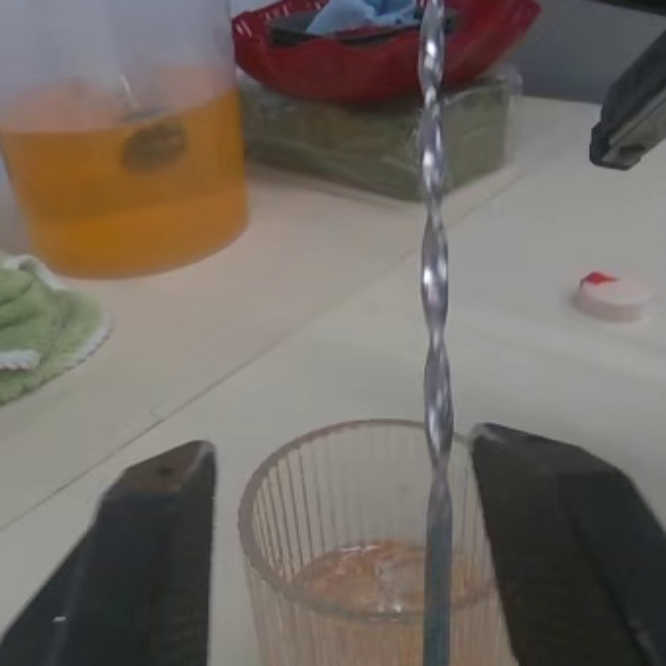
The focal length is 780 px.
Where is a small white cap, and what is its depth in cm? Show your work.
Location: (613, 299)
Edges: (577, 291), (646, 305)
Span in pixels = √((646 - 577)² + (305 - 291)²) = 70 px
True span ≈ 3.6 cm
Depth = focal length · true span / span in pixels = 780 · 3.6 / 70 = 40.1 cm
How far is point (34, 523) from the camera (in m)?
0.330
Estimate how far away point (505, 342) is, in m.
0.403
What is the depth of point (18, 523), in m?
0.331
